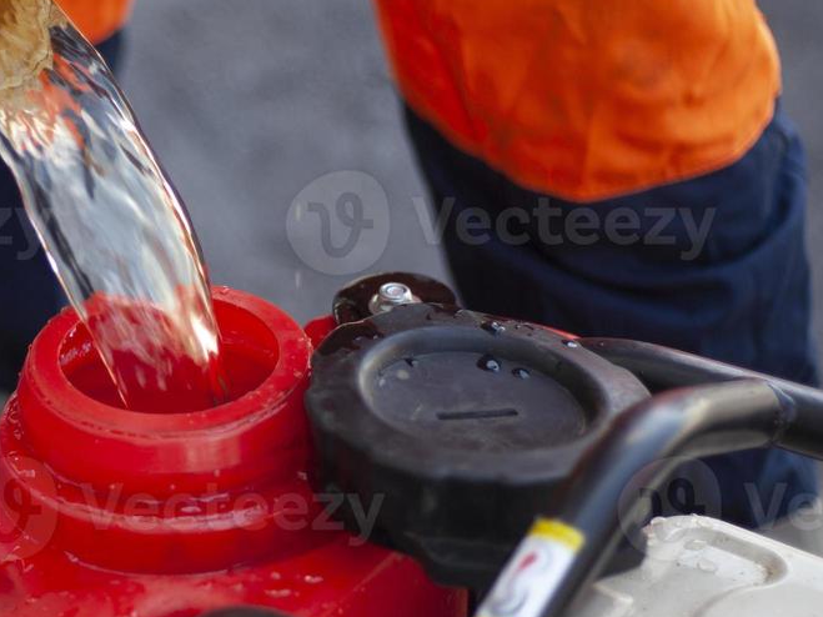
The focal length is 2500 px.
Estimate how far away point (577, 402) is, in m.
0.780
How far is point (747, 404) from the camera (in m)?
0.756
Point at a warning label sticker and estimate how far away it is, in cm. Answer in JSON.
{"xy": [526, 585], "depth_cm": 69.8}
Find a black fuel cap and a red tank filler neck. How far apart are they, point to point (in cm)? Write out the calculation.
Black fuel cap: pixel (455, 427), depth ~ 76.7 cm
Red tank filler neck: pixel (169, 455), depth ~ 78.4 cm
Offset across the image ~ 8.8 cm
Depth offset = 78.4 - 76.7 = 1.7 cm
Straight-line distance = sqrt(offset across the image**2 + depth offset**2) = sqrt(8.8**2 + 1.7**2) = 9.0 cm
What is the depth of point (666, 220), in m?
0.962
